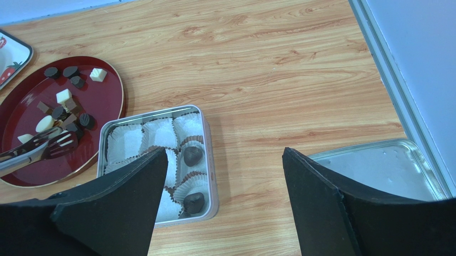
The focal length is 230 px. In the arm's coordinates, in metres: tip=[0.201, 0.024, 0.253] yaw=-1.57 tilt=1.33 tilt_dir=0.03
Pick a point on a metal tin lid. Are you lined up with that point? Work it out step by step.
Metal tin lid: at (385, 164)
Going straight down, the gripper lands at: (247, 202)
Gap right in the picture ≈ 0.220 m
Gap up in the picture ≈ 0.049 m
Picture right, in the arm's axes = (cos(yaw), sin(yaw)) = (cos(-1.57), sin(-1.57)) = (0.001, -1.000)
Picture up, in the arm's axes = (-sin(yaw), cos(yaw)) = (1.000, 0.001)
Move = gap right · picture right + gap up · picture up = 0.220 · (0.001, -1.000) + 0.049 · (1.000, 0.001) = (0.049, -0.220) m
Target = tip + move = (0.201, 0.024) + (0.049, -0.220) = (0.250, -0.196) m
Distance to move = √(0.049² + (-0.220)²) = 0.225 m
Lined up (within 0.02 m)? 0.225 ≥ 0.02, so no
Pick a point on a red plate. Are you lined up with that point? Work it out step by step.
Red plate: at (100, 97)
Going straight down, the gripper lands at: (247, 202)
Gap right in the picture ≈ -0.308 m
Gap up in the picture ≈ 0.225 m
Picture right, in the arm's axes = (cos(yaw), sin(yaw)) = (cos(-1.57), sin(-1.57)) = (0.001, -1.000)
Picture up, in the arm's axes = (-sin(yaw), cos(yaw)) = (1.000, 0.001)
Move = gap right · picture right + gap up · picture up = -0.308 · (0.001, -1.000) + 0.225 · (1.000, 0.001) = (0.225, 0.308) m
Target = tip + move = (0.201, 0.024) + (0.225, 0.308) = (0.426, 0.332) m
Distance to move = √(0.225² + 0.308²) = 0.381 m
Lined up (within 0.02 m)? 0.381 ≥ 0.02, so no
